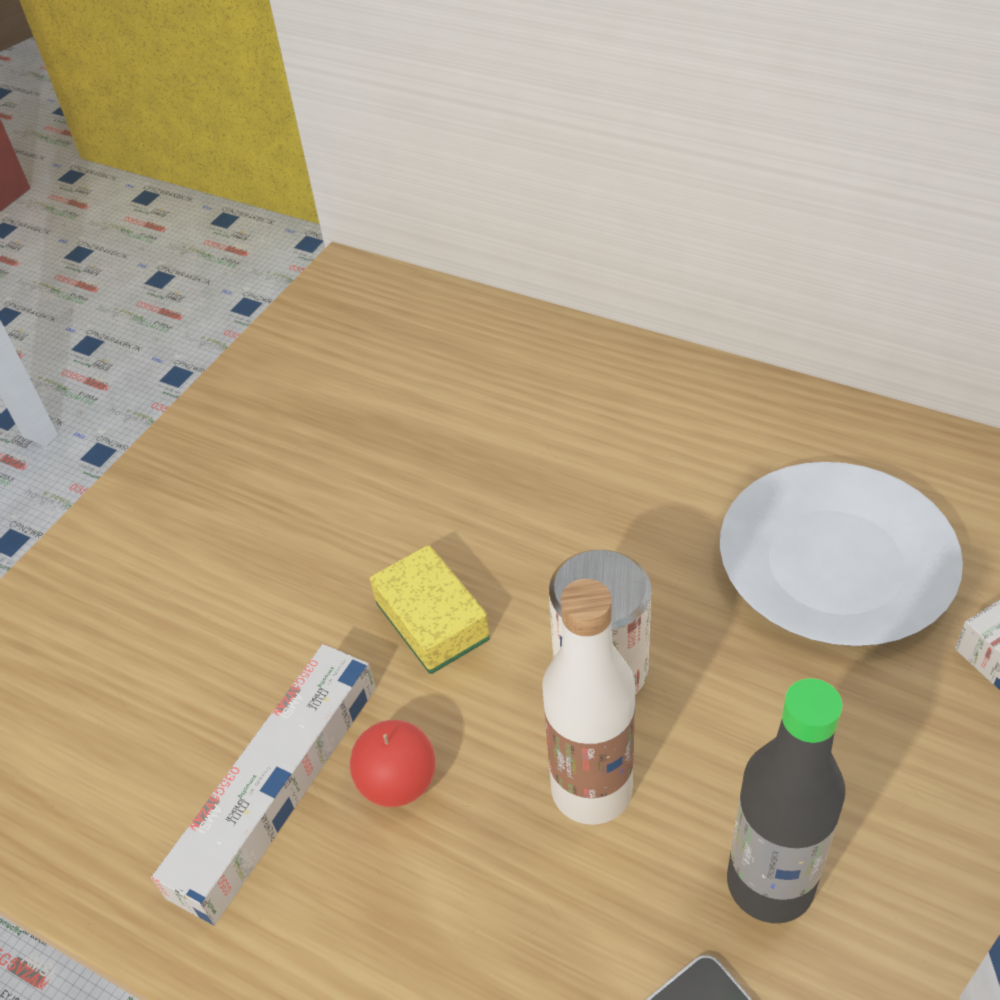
What's the depth to the bottle located at [788, 808]? (in centimetres) 67.7 cm
which one is more distant the plate located at [841, 553] or the box located at [264, 785] the plate
the depth at the sponge located at [430, 609]? (in centimetres) 93.5 cm
